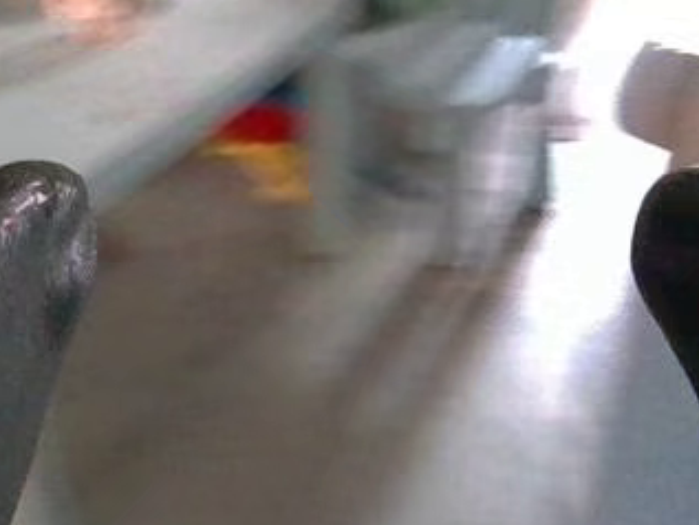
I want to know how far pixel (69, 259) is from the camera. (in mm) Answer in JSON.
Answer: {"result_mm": 96}
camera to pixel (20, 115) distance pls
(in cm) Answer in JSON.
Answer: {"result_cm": 87.4}
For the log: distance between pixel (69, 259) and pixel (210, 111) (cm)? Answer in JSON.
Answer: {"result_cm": 84.7}
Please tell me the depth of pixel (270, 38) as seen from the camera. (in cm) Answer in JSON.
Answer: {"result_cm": 103.2}
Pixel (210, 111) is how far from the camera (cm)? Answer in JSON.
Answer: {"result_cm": 92.0}
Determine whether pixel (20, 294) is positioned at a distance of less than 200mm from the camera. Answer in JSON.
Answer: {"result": true}
